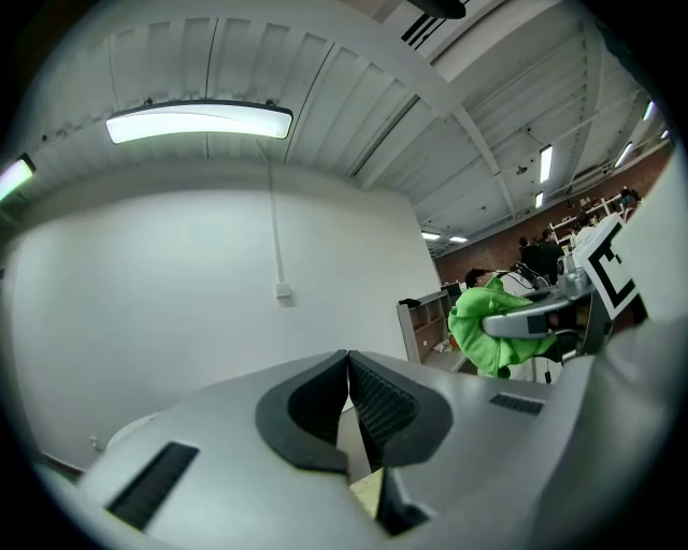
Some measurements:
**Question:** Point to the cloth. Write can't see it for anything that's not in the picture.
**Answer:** [486, 336]

